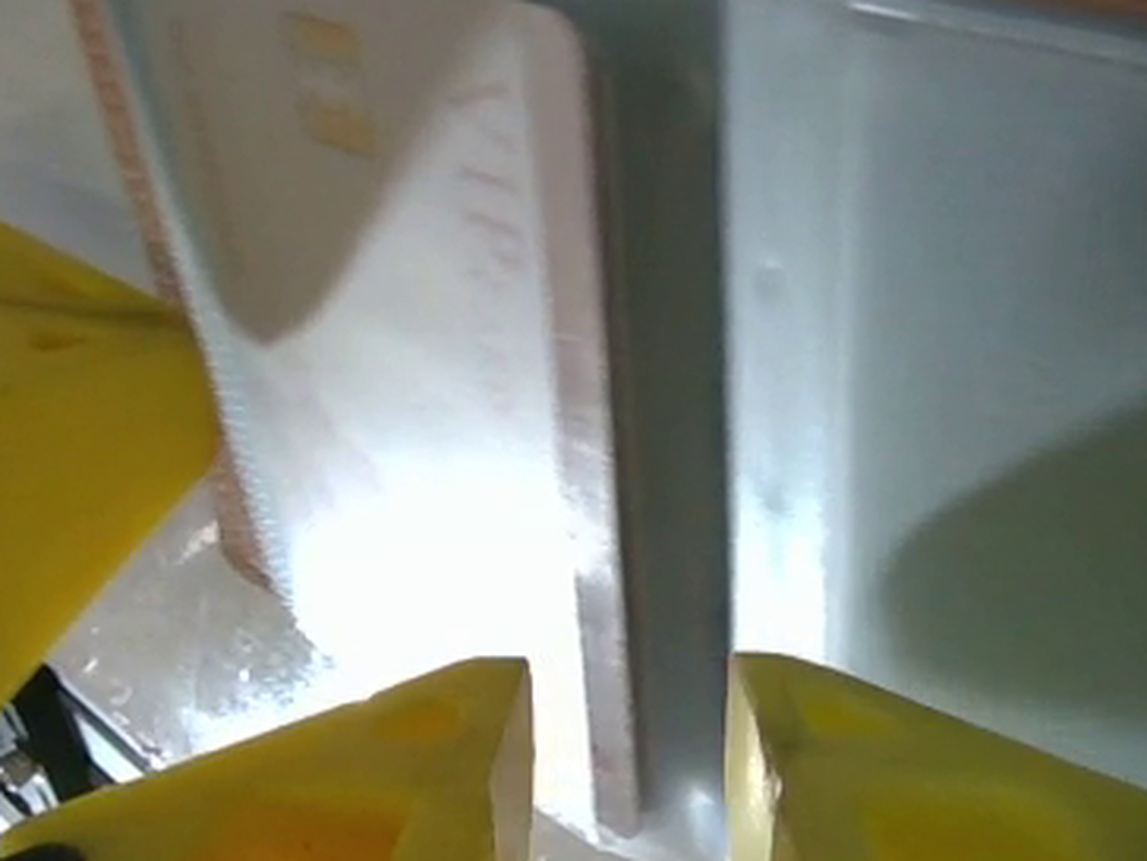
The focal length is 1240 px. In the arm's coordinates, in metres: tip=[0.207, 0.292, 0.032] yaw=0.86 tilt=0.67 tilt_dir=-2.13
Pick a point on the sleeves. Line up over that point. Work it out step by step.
Sleeves: at (874, 433)
Where the gripper would land: (738, 605)
Gap right in the picture ≈ 0.009 m
Gap up in the picture ≈ 0.023 m
Picture right, in the arm's axes = (cos(yaw), sin(yaw)) = (cos(0.86), sin(0.86)) = (0.652, 0.758)
Picture up, in the arm's axes = (-sin(yaw), cos(yaw)) = (-0.758, 0.652)
Move = gap right * picture right + gap up * picture up = 0.009 * (0.652, 0.758) + 0.023 * (-0.758, 0.652) = (-0.012, 0.022) m
Target = tip + move = (0.207, 0.292) + (-0.012, 0.022) = (0.195, 0.314) m
Distance to move = sqrt((-0.012)^2 + 0.022^2) = 0.025 m
Lined up before the move (within 0.02 m)? 0.025 >= 0.02, so no
